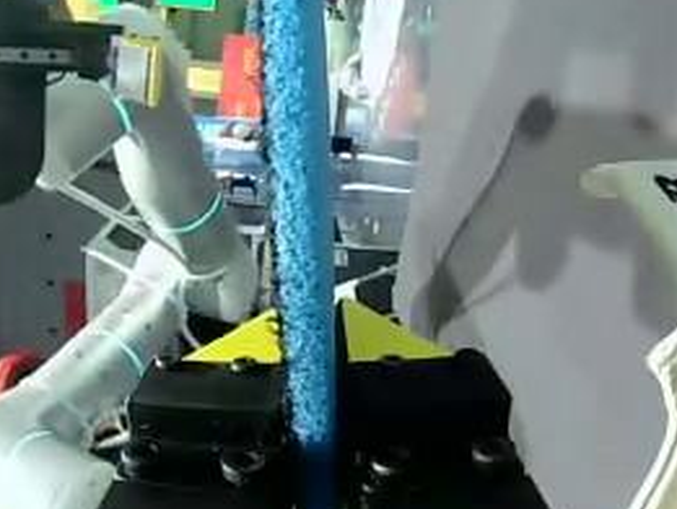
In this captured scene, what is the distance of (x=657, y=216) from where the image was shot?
0.360 feet

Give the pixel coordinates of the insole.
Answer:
(302, 157)

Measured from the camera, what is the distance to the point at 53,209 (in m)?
6.822

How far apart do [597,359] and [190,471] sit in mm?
389

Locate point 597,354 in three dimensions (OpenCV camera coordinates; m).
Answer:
(0.196, 0.087, 0.389)

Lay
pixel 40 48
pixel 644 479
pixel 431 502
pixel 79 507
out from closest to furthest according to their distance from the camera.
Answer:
pixel 431 502, pixel 40 48, pixel 644 479, pixel 79 507

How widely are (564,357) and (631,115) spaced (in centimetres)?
20.7

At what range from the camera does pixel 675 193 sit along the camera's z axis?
0.114m

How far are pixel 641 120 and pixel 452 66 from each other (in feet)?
1.588

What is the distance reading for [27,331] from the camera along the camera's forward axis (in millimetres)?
7208

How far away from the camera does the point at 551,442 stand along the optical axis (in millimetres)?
442

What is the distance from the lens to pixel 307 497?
3.41 inches

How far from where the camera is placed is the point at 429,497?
70 millimetres

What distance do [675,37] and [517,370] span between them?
344 millimetres

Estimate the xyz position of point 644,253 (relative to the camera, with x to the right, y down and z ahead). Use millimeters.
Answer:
(209, 11, 340)

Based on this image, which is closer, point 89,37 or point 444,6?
point 89,37

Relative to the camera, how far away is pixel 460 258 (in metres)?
0.721

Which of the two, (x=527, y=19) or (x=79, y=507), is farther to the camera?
(x=527, y=19)
